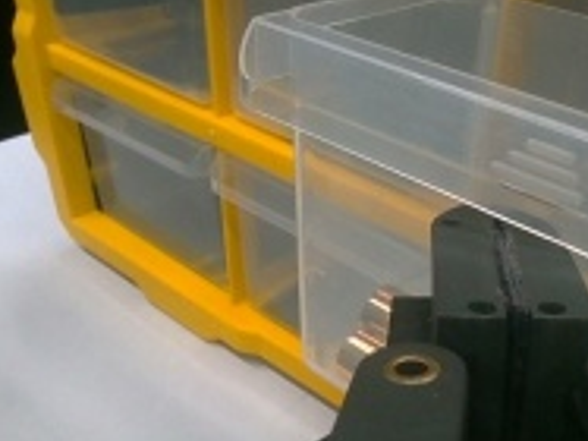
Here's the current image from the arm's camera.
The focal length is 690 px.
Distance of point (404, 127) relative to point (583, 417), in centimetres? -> 5.9 cm
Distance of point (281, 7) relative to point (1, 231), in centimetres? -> 26.4 cm
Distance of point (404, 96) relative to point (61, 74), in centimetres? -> 28.6 cm
